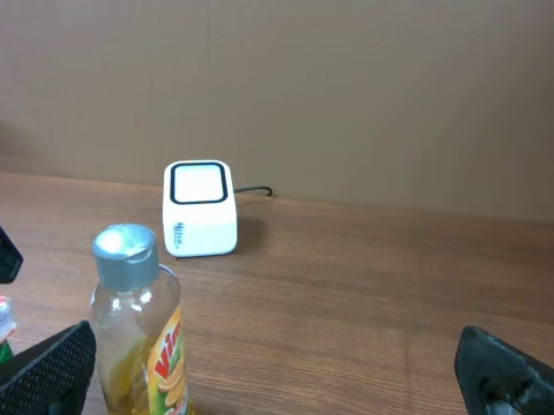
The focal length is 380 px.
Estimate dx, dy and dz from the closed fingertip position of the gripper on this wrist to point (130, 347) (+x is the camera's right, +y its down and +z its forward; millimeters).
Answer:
(-77, 40, 103)

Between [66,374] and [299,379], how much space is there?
0.26 metres

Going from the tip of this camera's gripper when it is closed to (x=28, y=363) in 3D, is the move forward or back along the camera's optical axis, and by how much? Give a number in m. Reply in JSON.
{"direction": "back", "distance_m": 0.024}

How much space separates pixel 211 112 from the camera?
602 millimetres

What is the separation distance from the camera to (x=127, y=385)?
0.672 ft

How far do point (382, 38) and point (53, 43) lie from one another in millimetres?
512

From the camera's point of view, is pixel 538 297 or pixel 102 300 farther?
pixel 538 297

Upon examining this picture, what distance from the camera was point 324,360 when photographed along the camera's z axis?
329 mm

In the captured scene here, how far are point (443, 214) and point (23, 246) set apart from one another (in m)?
0.61

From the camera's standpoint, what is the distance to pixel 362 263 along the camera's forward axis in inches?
18.55

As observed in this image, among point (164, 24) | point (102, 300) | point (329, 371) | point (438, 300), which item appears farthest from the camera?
point (164, 24)

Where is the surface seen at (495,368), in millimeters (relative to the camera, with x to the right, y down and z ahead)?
(46, 34, 78)

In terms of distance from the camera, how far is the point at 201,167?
51.6 cm

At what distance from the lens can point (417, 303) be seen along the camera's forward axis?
404 millimetres

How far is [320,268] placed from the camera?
0.46 meters

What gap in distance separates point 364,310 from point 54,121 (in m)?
0.61

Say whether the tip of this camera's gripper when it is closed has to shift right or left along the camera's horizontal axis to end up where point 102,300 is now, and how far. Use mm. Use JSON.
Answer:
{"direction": "left", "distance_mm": 91}

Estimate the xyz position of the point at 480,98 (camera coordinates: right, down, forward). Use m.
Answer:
(0.289, -0.155, 0.529)

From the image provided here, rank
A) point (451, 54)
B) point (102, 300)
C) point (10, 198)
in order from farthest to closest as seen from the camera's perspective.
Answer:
point (10, 198) > point (451, 54) > point (102, 300)

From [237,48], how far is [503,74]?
0.38 m

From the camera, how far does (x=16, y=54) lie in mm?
613

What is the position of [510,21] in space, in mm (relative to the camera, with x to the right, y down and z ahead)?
(304, -242, 482)

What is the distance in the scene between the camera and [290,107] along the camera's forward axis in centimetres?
57.9

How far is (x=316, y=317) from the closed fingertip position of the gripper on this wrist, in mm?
298

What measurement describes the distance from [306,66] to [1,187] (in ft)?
1.84

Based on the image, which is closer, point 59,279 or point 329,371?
point 329,371

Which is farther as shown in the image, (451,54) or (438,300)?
(451,54)
